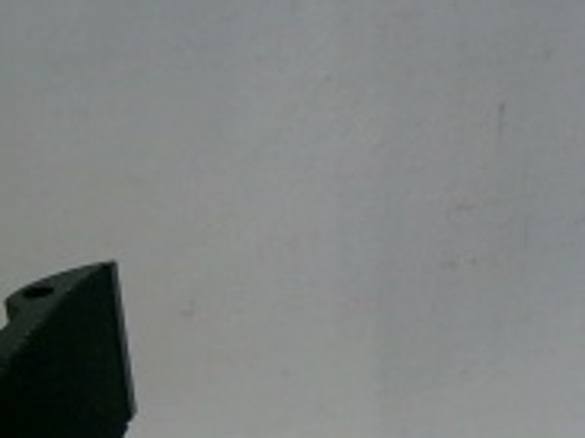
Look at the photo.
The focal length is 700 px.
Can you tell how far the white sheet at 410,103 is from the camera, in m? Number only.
0.278
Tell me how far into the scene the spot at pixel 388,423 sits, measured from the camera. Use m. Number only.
0.339
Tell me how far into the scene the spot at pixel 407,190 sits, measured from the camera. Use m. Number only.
0.292
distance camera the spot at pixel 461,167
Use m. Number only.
0.288
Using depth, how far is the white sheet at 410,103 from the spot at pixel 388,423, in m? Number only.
0.160
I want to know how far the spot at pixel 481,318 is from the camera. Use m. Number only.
0.315
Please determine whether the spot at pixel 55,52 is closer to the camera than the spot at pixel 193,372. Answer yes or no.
Yes
